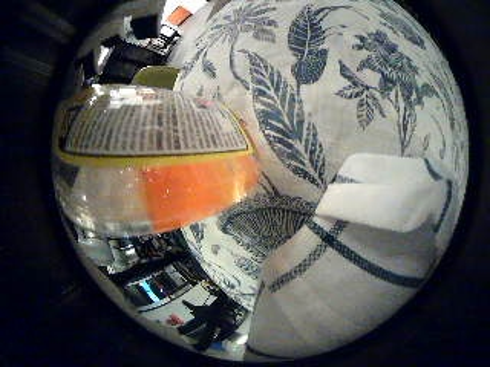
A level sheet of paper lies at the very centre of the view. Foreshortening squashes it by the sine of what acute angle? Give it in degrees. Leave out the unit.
55
